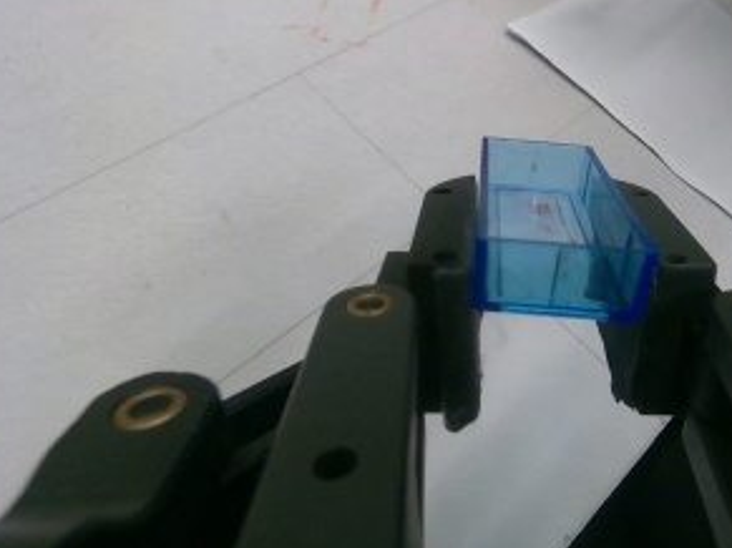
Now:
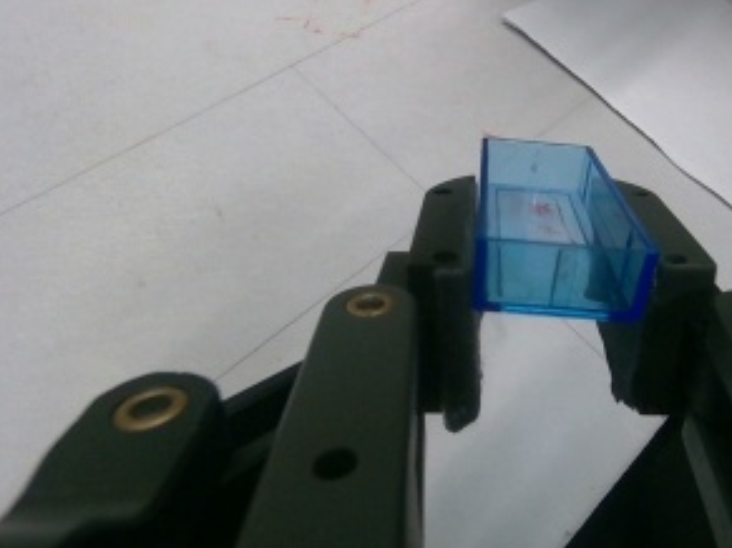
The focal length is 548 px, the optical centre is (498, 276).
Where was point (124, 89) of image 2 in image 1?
[133, 94]
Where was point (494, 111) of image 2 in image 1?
[497, 120]
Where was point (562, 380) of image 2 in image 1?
[563, 385]
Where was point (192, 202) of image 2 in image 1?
[199, 205]
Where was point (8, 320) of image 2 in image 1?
[16, 320]
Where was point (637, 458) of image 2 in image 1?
[637, 463]
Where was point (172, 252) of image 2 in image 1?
[178, 255]
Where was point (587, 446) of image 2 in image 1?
[587, 450]
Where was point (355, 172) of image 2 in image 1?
[360, 177]
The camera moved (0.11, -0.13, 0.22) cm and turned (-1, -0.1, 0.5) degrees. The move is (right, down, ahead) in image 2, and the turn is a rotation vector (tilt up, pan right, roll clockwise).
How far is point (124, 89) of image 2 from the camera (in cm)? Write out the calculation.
Match in image 1: (133, 94)
Lens distortion: small
Without the rotation = (133, 94) rotated by (1, 0.1, -0.5) degrees = (131, 87)
Parallax in x = 131 - 124 = 7 px, too small to triangulate
Depth by eye ~ 20.7 cm
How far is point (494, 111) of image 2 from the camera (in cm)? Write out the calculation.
Match in image 1: (497, 120)
Lens distortion: small
Without the rotation = (497, 120) rotated by (1, 0.1, -0.5) degrees = (497, 110)
Parallax in x = 497 - 494 = 3 px, too small to triangulate
Depth by eye ~ 23.0 cm
